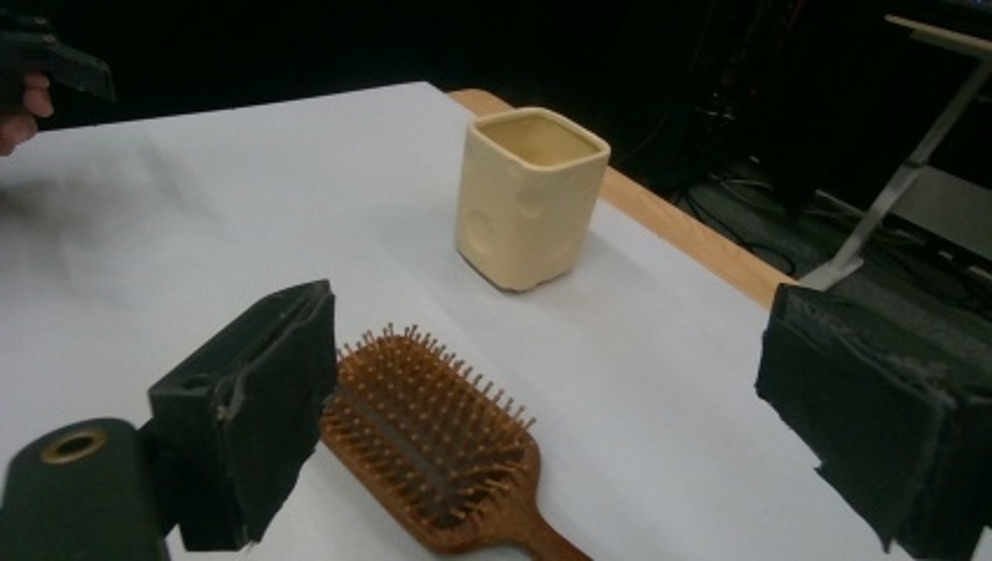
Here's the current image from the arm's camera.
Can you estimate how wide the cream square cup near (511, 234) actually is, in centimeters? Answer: 9.6 centimeters
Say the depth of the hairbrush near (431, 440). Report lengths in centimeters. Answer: 25.1 centimeters
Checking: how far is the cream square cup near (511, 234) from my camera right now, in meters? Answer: 0.345 meters
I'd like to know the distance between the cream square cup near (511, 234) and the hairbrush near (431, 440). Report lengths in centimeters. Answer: 15.1 centimeters
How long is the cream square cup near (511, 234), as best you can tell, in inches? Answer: 5.3 inches
